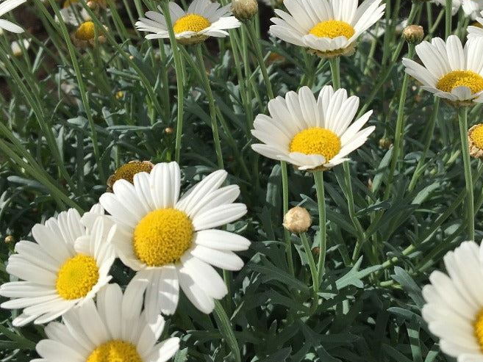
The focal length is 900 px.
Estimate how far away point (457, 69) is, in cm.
25.4
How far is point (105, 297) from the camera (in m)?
0.209
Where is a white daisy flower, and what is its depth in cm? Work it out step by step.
Location: (175, 236)
Endpoints: (151, 169), (203, 312)
Apparent span = √((203 − 151)² + (312 − 169)²) = 152 px
Real span ≈ 3.7 cm
Distance = focal length × real span / apparent span = 900 × 3.7 / 152 = 21.9 cm
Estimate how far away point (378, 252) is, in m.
0.302
